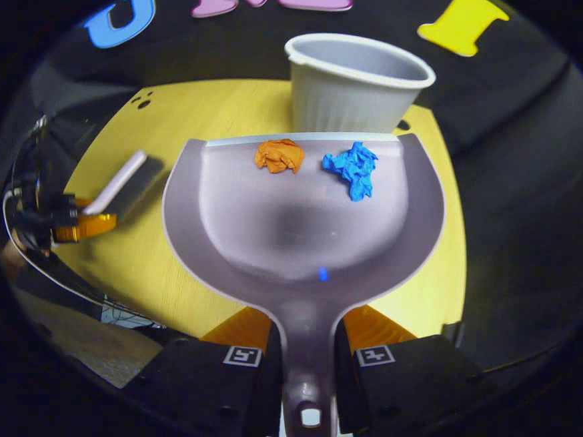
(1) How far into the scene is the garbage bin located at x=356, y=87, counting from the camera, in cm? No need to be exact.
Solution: 20 cm
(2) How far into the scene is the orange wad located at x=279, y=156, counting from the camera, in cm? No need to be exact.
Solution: 18 cm
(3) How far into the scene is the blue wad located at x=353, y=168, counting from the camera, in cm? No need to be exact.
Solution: 17 cm
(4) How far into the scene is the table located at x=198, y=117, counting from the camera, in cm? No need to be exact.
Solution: 47 cm
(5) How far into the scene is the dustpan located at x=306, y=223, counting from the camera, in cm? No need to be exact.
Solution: 17 cm
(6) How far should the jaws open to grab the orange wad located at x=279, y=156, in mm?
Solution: 45 mm
